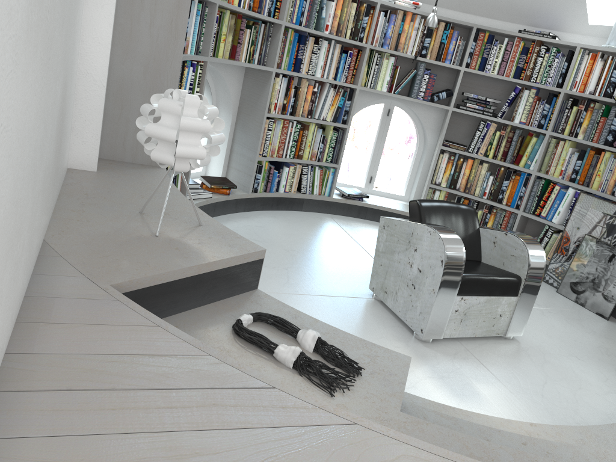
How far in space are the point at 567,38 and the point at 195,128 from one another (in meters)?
4.37

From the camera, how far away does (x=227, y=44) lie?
4013mm

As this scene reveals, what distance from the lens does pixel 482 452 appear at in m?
1.47

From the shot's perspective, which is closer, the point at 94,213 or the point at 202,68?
the point at 94,213

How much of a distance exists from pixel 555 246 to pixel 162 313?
410cm

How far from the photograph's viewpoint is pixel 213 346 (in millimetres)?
1676

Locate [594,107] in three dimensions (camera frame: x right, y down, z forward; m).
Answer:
(2.48, -0.93, 4.61)

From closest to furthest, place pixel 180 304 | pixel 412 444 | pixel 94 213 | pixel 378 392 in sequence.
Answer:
pixel 412 444 → pixel 378 392 → pixel 180 304 → pixel 94 213

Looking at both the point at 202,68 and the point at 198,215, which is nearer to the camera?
the point at 198,215

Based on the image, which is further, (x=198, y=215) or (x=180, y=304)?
(x=198, y=215)

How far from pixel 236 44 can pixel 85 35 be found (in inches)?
73.3

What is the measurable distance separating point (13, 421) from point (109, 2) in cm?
193

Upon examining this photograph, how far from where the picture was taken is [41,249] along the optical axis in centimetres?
166

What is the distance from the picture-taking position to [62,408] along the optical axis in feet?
3.39

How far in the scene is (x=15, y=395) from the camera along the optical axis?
104cm

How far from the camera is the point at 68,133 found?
2.29 metres

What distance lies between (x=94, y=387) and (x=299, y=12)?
3969 mm

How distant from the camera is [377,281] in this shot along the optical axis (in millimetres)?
3579

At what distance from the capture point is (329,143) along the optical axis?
515 cm

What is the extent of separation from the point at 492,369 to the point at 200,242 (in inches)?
76.4

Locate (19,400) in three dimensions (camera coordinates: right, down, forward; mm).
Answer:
(-556, 359, 1028)

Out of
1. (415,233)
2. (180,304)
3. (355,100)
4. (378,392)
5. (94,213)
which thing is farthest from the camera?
(355,100)

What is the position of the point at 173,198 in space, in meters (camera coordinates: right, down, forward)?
(-0.62, -0.08, 2.45)
